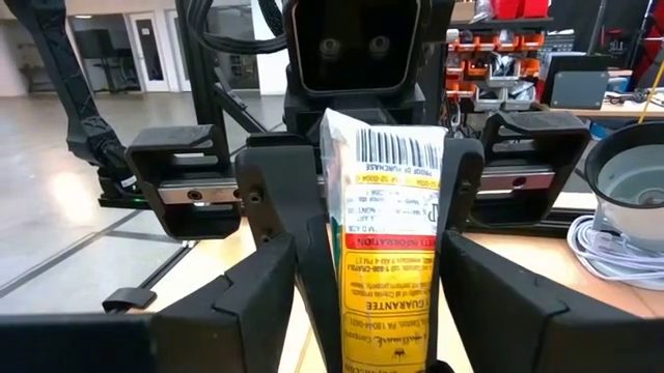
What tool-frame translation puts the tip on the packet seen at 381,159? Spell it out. Right two millimetres, up thirty-two millimetres, back eleven millimetres
